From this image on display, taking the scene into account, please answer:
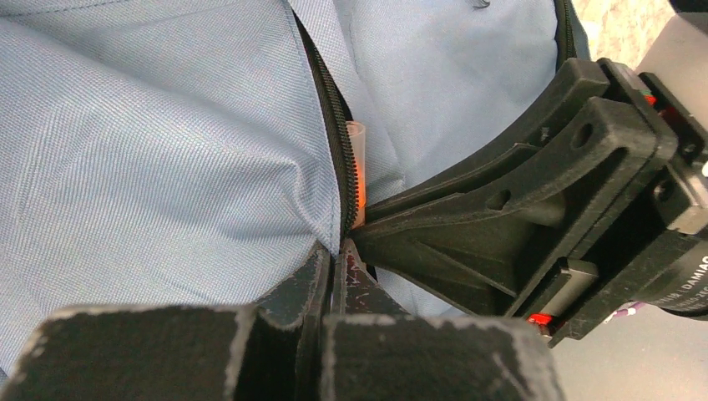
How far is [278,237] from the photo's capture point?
182 millimetres

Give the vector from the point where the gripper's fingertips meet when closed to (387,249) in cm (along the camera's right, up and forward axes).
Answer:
(2.2, -0.4, 1.6)

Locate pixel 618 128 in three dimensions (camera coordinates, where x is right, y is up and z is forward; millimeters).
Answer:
(71, 20, 95)

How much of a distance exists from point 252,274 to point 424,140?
0.131 metres

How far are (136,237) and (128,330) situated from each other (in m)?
0.146

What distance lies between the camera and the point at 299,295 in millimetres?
85

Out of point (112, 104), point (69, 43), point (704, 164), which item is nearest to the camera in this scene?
point (704, 164)

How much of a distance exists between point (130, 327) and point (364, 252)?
0.459ft

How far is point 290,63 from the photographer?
0.156 metres

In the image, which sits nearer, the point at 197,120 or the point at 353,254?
the point at 353,254

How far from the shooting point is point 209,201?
15.9 centimetres

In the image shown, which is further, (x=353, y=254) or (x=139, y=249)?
(x=139, y=249)

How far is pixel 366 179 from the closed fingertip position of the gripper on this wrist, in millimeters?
42

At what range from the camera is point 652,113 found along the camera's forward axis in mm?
101

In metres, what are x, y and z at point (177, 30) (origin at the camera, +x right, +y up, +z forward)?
(-0.079, 0.078, 0.162)

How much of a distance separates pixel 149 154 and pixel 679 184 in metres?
0.171

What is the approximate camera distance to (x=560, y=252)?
0.409 ft

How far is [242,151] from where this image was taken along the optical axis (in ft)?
0.477

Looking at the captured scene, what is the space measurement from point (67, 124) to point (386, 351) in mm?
152

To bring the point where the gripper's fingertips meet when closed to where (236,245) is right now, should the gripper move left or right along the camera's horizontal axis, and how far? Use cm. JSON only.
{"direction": "left", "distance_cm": 5.1}

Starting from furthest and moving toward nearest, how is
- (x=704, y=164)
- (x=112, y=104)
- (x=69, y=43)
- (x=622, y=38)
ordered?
(x=622, y=38)
(x=69, y=43)
(x=112, y=104)
(x=704, y=164)

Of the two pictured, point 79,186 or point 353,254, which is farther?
point 79,186

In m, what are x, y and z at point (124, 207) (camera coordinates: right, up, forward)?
(-0.096, -0.002, 0.150)

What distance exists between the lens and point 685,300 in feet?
0.417

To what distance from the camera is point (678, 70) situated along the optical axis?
0.365ft

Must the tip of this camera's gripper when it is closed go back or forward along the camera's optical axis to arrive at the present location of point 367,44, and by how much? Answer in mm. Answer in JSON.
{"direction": "forward", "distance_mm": 51}

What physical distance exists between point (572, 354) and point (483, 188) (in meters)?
0.404
